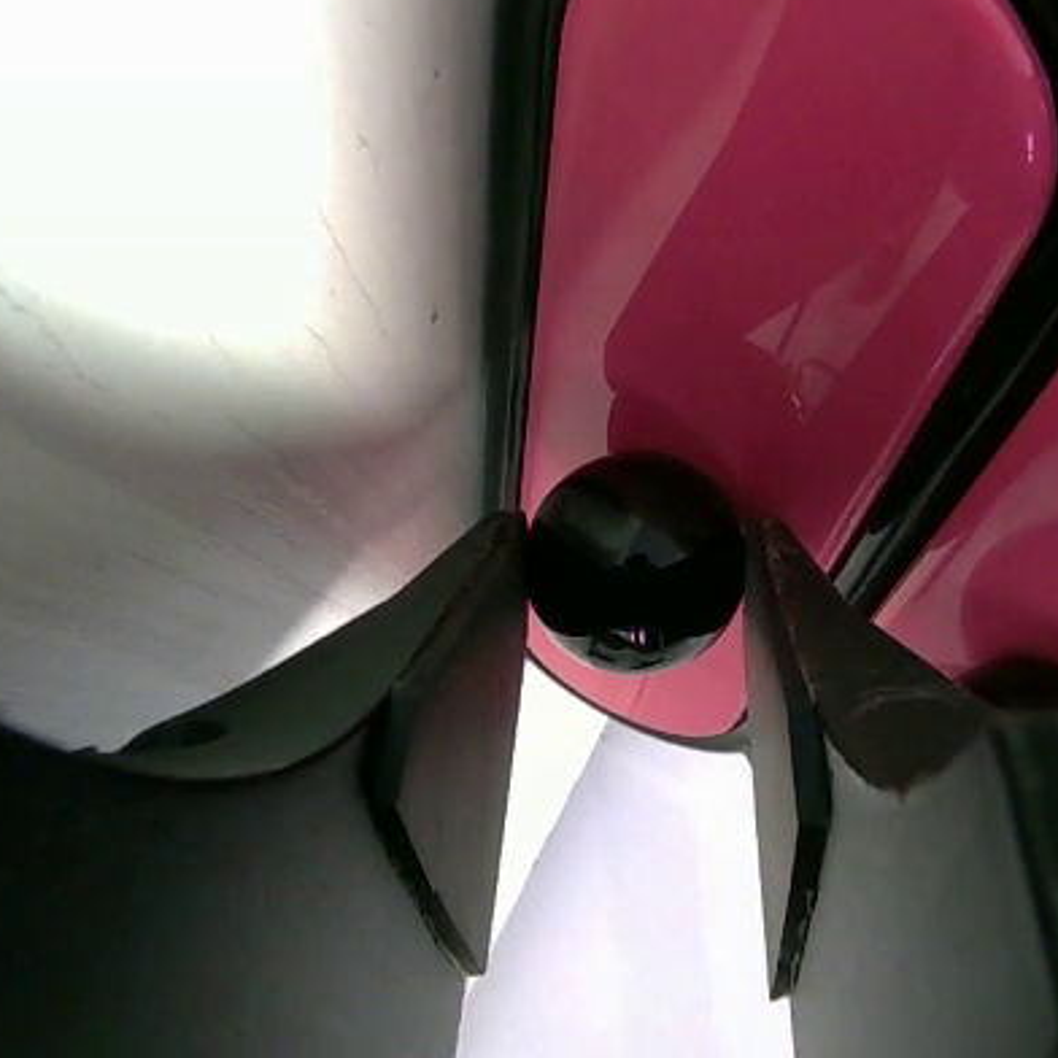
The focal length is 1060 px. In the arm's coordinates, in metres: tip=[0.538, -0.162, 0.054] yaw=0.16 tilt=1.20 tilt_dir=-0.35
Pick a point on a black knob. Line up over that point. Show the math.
Black knob: at (635, 538)
Spot straight below the gripper: (431, 446)
Offset right in the picture ≈ -0.001 m
Offset up in the picture ≈ 0.014 m (as if seen from straight overhead; perspective puts the point's pixel below the landing spot)
Picture right, in the arm's axes = (cos(yaw), sin(yaw)) = (cos(0.16), sin(0.16)) = (0.987, 0.159)
Picture up, in the arm's axes = (-sin(yaw), cos(yaw)) = (-0.159, 0.987)
Move = offset right × picture right + offset up × picture up = -0.001 × (0.987, 0.159) + 0.014 × (-0.159, 0.987) = (-0.003, 0.014) m
New position = tip + move = (0.538, -0.162) + (-0.003, 0.014) = (0.535, -0.148) m
Length of the move = √((-0.003)² + 0.014²) = 0.014 m
Lined up before moving (within 0.02 m)? 0.014 < 0.02, so yes
